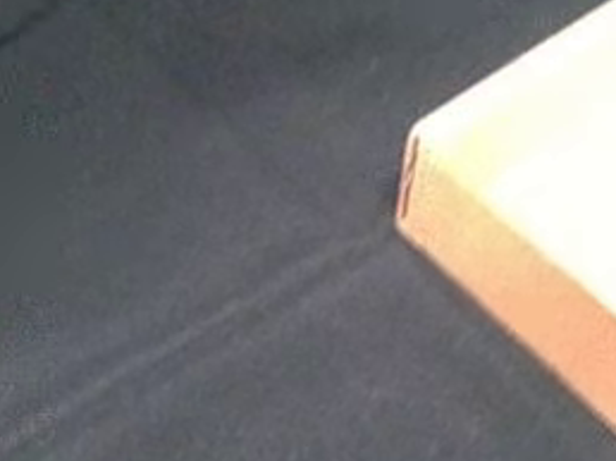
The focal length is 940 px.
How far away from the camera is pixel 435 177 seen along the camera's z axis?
24.4 centimetres

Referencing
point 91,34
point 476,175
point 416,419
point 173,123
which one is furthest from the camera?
point 91,34

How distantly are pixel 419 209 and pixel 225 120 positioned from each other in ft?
0.237

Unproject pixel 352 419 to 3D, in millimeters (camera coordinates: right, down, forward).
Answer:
(11, 47, 237)

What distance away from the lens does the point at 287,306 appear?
256mm

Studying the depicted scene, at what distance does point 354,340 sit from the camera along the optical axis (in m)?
0.251

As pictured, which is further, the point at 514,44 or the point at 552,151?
the point at 514,44

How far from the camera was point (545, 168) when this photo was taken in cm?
28.7

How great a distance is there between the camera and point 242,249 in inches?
10.47

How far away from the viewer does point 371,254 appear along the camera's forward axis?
0.268 m

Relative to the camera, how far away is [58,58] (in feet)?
1.006

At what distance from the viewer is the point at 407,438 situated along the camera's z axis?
235mm

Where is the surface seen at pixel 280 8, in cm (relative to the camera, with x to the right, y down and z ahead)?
(-1.0, -7.6, 32.7)

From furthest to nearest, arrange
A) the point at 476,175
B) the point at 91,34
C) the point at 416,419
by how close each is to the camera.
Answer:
the point at 91,34 → the point at 476,175 → the point at 416,419

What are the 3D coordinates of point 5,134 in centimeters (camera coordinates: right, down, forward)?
(-9.4, -3.0, 28.6)

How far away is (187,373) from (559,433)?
0.309 feet

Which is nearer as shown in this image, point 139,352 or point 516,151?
point 139,352

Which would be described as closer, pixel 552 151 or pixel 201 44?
pixel 552 151

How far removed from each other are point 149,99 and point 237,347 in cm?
9.5

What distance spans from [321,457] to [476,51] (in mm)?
154

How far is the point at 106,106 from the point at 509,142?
4.86 inches

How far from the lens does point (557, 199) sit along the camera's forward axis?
0.281 metres

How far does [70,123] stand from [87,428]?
10.4 centimetres
